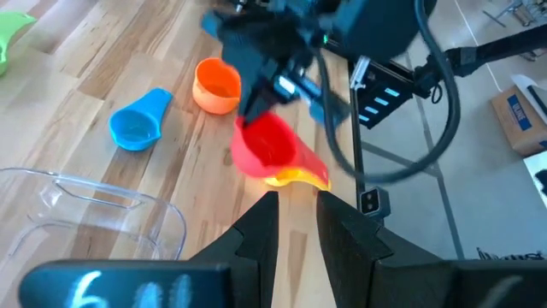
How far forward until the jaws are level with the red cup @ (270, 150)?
Roughly 23.7 cm.
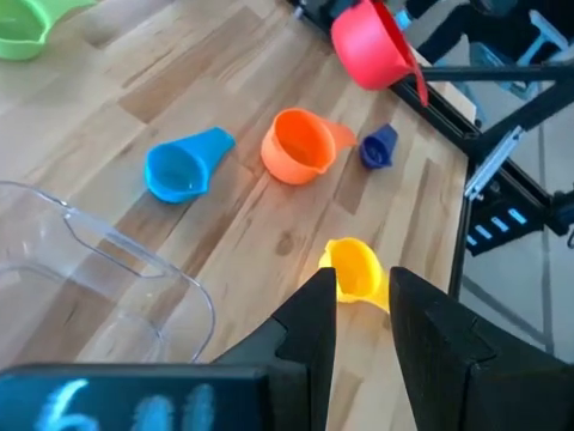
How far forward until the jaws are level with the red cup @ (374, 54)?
Roughly 27.3 cm.
